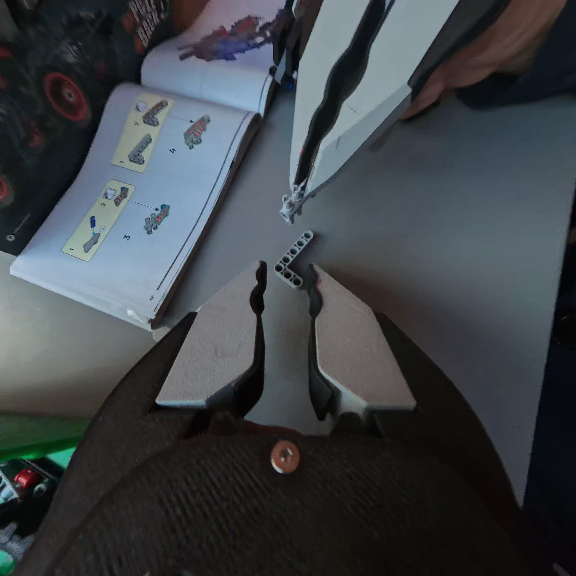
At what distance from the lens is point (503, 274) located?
165 mm

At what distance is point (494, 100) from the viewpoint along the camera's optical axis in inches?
8.01

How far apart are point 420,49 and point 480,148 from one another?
0.140 meters

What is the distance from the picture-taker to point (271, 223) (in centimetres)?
18.6

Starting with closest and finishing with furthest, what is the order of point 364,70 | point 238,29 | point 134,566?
1. point 134,566
2. point 364,70
3. point 238,29

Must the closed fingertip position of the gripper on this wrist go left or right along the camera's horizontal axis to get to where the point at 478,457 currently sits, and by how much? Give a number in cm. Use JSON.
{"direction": "right", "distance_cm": 4.2}

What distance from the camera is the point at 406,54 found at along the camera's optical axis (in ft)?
0.341

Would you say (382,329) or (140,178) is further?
(140,178)

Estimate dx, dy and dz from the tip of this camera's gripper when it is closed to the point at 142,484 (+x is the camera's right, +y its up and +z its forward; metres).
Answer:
(-0.027, -0.052, -0.106)

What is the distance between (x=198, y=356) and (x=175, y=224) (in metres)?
0.139

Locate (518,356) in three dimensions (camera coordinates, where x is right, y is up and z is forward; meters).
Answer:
(0.143, -0.042, 0.150)

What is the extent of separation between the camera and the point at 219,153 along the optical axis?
0.628ft

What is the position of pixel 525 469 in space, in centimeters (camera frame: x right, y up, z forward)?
(13.0, -10.0, 13.3)

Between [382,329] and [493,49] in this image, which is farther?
[493,49]

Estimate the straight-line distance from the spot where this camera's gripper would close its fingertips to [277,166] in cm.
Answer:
10.0

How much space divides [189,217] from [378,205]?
144mm

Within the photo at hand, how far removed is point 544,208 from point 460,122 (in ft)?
0.317

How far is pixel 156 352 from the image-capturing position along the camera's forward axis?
78 mm

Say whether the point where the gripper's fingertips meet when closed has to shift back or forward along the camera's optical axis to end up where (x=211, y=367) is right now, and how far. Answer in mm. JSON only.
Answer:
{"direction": "back", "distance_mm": 79}

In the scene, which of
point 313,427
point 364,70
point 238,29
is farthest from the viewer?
point 238,29

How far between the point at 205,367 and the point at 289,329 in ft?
0.302

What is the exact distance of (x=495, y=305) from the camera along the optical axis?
160 mm

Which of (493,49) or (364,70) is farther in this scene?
(493,49)

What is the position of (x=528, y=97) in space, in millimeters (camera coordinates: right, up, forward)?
(204, 161, 205)

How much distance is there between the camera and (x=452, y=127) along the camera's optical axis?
0.205 metres

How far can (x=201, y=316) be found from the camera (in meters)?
0.092

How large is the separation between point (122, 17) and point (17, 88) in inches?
4.33
